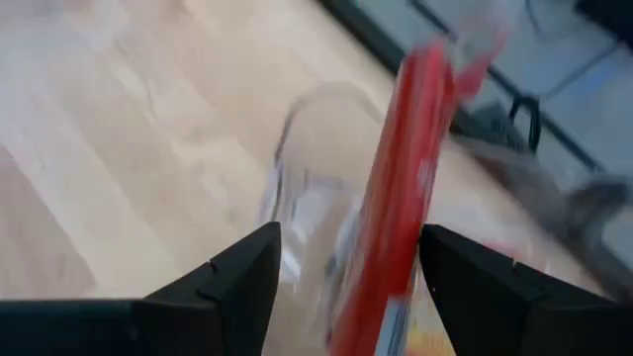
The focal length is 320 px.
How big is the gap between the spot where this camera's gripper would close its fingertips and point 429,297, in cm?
12.6

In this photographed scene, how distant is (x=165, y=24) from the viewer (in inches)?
11.93

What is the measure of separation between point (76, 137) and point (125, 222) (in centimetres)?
8.4

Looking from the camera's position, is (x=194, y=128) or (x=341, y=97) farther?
(x=341, y=97)

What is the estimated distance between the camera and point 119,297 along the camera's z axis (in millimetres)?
217

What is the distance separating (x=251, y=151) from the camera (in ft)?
0.88

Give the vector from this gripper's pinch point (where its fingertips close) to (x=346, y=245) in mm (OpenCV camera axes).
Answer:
(11, 33, 140)

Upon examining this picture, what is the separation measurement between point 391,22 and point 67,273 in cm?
37.4

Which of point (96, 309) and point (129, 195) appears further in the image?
point (129, 195)

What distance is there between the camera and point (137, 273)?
224mm

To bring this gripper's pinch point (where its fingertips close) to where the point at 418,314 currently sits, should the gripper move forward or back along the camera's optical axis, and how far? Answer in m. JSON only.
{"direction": "forward", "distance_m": 0.090}

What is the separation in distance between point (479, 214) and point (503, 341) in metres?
0.23

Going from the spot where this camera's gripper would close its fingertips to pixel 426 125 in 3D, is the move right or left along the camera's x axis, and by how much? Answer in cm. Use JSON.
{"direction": "right", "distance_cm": 2.6}

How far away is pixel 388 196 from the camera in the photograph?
0.344 ft

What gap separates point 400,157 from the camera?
0.11 m

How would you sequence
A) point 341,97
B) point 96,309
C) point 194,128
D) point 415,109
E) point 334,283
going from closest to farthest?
1. point 96,309
2. point 415,109
3. point 334,283
4. point 194,128
5. point 341,97

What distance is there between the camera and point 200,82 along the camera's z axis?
0.938 feet

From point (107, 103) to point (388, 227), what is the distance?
27.1cm

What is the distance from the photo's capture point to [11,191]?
232mm

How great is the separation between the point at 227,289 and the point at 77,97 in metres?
0.29

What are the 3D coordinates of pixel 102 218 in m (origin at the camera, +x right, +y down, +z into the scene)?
(-0.160, 0.029, 0.234)

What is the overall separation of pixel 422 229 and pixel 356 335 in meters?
0.04

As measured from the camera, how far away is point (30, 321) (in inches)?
1.38

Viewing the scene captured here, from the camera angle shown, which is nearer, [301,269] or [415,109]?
[415,109]

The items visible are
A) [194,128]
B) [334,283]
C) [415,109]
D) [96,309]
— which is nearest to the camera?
[96,309]

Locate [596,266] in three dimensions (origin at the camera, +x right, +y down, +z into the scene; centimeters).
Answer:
(22.9, 7.2, 26.1)

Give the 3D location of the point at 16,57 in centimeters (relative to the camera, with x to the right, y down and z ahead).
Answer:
(-25.8, -10.3, 27.0)
